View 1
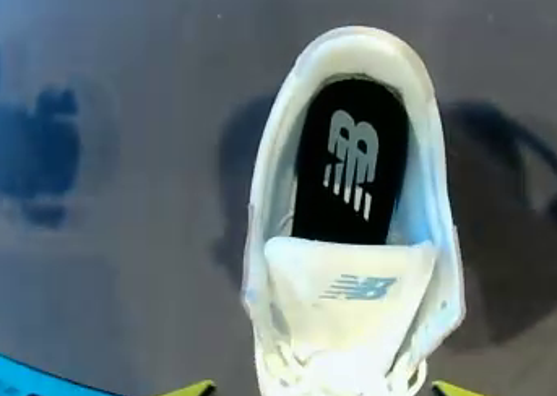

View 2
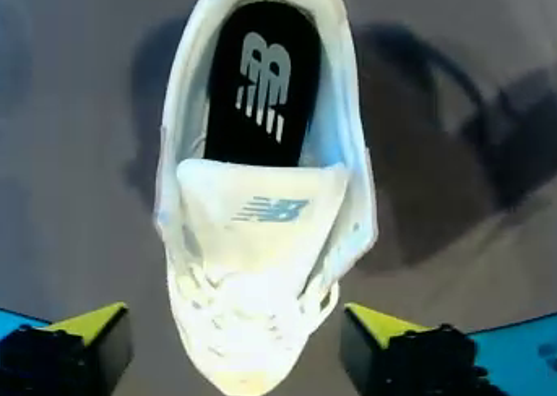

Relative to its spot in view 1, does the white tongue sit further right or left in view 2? Left.
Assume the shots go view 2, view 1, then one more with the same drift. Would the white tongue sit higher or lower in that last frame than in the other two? Lower.
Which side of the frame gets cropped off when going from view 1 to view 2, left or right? Left.
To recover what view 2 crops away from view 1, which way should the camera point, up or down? Up.
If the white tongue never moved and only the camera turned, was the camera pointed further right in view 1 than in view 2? No.
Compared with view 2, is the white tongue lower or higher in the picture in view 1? Lower.
